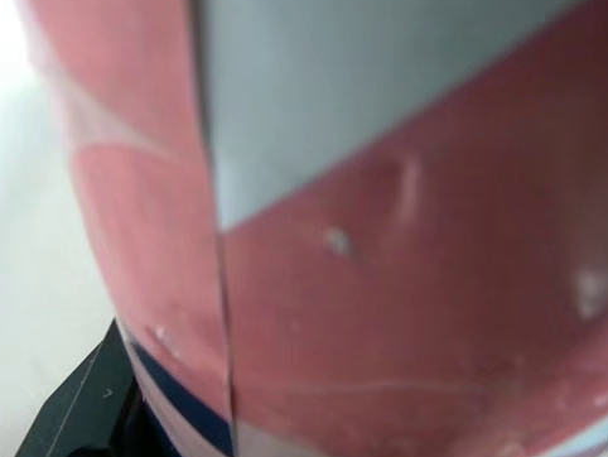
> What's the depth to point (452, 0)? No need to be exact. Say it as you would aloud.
Four centimetres.
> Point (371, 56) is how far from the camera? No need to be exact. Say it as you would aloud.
Four centimetres.
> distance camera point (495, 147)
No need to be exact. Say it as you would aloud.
Four centimetres.
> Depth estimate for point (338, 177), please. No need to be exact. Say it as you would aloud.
Four centimetres.
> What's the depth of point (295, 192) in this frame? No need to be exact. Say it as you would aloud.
Four centimetres.
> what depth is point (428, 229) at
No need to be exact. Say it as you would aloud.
Four centimetres.
